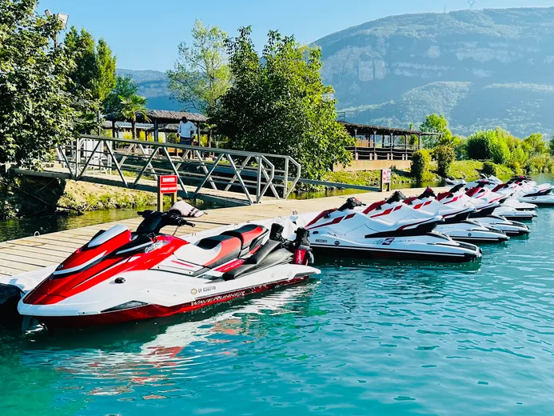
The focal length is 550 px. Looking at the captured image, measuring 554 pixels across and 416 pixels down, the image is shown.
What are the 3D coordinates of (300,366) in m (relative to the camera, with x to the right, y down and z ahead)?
(0.25, 1.64, 5.73)

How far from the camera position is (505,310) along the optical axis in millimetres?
7747

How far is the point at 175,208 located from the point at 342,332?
2.54 metres

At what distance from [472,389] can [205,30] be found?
56403 millimetres

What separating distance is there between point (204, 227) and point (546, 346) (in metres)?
6.69

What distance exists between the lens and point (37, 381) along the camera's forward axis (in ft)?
17.7

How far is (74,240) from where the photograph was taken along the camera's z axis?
31.7 feet

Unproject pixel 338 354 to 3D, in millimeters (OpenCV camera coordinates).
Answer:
(676, 1601, 6065)

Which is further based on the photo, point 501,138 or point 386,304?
point 501,138

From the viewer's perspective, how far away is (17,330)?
6.84 metres

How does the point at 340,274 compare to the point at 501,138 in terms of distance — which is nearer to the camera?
the point at 340,274

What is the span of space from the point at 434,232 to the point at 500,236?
3118mm

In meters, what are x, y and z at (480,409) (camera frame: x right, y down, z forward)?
(1.77, 1.75, 4.78)

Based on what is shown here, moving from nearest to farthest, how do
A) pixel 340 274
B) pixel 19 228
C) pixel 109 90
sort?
1. pixel 340 274
2. pixel 19 228
3. pixel 109 90

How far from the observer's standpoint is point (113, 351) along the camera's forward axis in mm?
6189

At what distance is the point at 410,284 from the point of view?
31.0ft

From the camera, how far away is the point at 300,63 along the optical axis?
28586 millimetres

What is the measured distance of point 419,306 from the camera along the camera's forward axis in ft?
26.4

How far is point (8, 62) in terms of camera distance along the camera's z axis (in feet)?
41.1

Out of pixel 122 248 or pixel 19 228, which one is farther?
pixel 19 228

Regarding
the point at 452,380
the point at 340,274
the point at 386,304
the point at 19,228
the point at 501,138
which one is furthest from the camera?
the point at 501,138

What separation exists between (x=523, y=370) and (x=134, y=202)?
766 inches

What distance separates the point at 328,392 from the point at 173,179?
7.17 m
